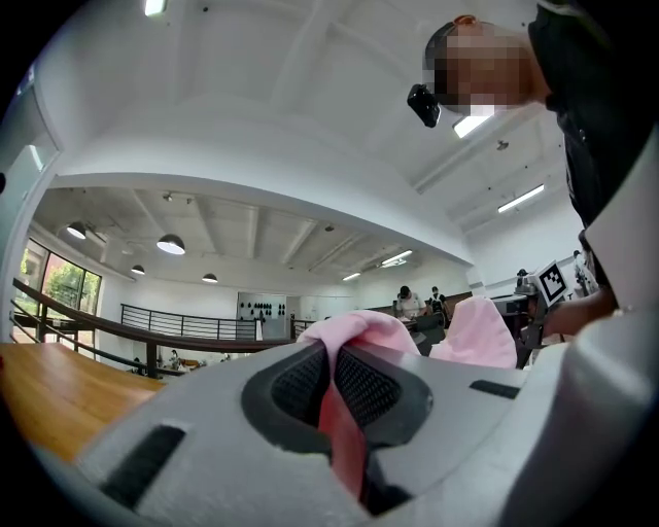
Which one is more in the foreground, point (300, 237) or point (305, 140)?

Point (305, 140)

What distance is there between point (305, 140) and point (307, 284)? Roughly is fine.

6.0 meters

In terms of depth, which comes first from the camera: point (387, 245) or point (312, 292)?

Point (387, 245)

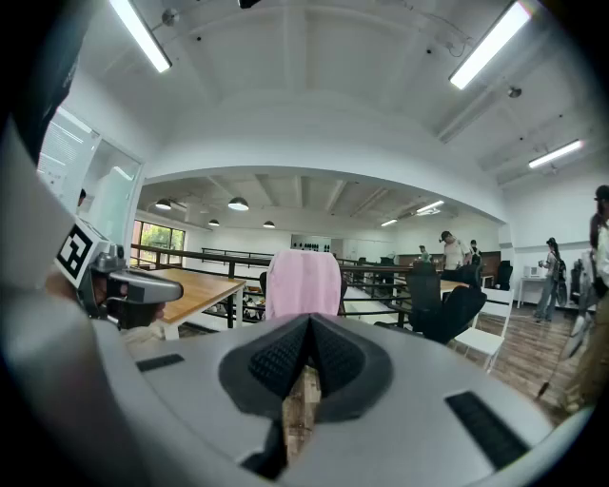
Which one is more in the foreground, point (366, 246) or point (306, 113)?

Point (306, 113)

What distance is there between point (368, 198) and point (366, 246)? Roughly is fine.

2.2 meters

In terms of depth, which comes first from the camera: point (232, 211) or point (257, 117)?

Point (257, 117)

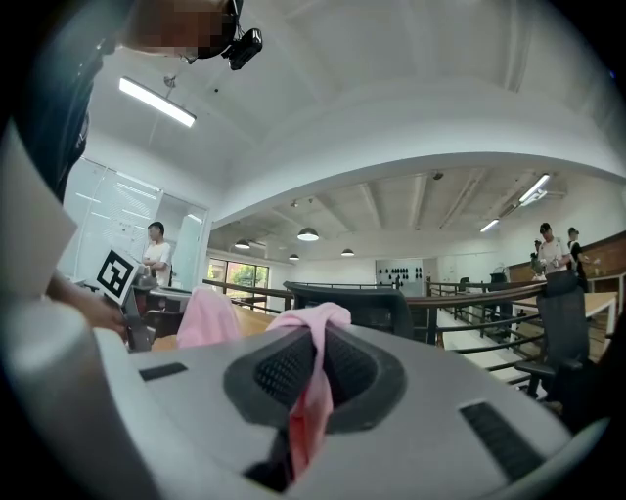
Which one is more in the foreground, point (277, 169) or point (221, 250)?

Point (277, 169)

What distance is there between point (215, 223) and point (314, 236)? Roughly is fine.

2.3 meters

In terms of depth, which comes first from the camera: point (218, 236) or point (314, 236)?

Point (314, 236)

